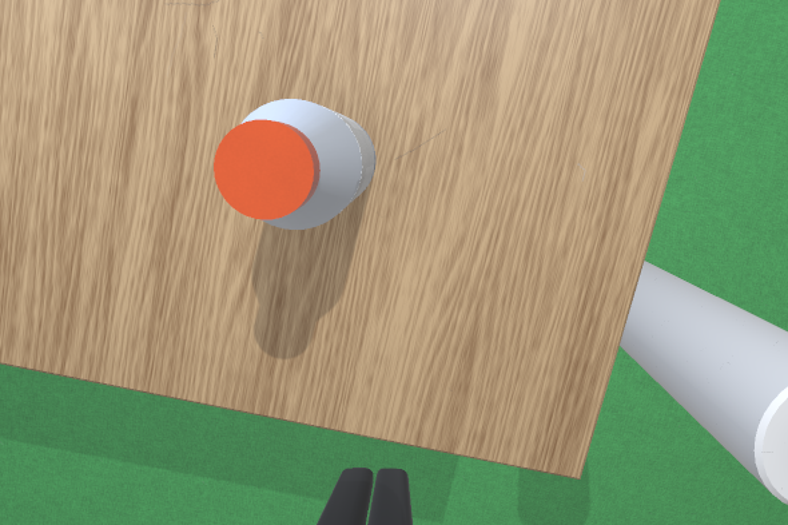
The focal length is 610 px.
the move, not forward, that aims the claw at the bottle? Use a full sentence.
=> Aiming the tool tip at the bottle without moving forward requires 31 mm left and 65 mm up.
Which is nearer to the fingers' tips: point (550, 309) or point (639, 39)? Use a full sentence.
=> From the fingertips, the nearer of point (550, 309) and point (639, 39) is point (550, 309).
vertical distance from gripper axis to point (627, 166) (end-effector frame)? Use a full sentence.
=> Viewed through the wrist-mounted camera, point (627, 166) is displaced vertically from the gripper's boresight by 64 mm up.
how far till the fingertips are even with the bottle
Use a full sentence.
=> The along-axis distance from the fingertips to the bottle works out to 66 mm.
How much left-right adjustment before the fingers are lined up with point (627, 166)? Use a full sentence.
=> The sideways correction needed to align the end effector with point (627, 166) is 119 mm right.
